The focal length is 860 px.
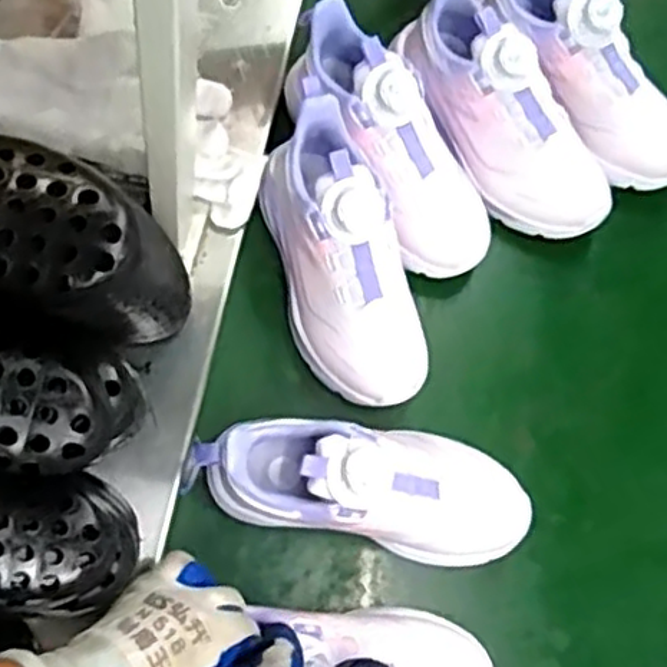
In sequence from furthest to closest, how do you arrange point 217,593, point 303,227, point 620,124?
point 620,124
point 303,227
point 217,593

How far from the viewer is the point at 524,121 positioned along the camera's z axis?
0.661 m

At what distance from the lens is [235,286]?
653mm

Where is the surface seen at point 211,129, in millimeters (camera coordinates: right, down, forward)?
(-93, -154, 647)

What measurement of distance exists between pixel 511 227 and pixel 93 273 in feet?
1.262

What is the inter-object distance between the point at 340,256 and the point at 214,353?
124 millimetres

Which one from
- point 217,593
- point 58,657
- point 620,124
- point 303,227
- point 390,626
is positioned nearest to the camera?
point 58,657

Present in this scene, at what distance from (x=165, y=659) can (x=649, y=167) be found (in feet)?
1.710

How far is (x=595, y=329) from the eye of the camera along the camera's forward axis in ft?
2.300

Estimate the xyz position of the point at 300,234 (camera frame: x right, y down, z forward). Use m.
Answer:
(-0.025, -0.070, 0.614)

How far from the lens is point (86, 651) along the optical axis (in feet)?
1.381

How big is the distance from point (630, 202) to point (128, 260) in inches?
18.49

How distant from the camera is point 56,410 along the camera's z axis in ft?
1.429

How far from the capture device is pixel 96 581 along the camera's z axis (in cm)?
46.1

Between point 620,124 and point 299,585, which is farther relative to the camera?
point 620,124

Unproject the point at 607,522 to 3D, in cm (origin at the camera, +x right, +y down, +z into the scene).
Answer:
(20.0, 14.0, 65.2)

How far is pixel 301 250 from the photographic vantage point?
2.025 ft

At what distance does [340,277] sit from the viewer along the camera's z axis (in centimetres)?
60.7

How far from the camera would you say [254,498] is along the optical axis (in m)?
0.538

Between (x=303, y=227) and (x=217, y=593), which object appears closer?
(x=217, y=593)

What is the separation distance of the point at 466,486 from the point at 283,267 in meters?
0.218

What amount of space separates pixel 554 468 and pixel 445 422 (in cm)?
8.8

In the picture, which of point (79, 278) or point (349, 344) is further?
point (349, 344)
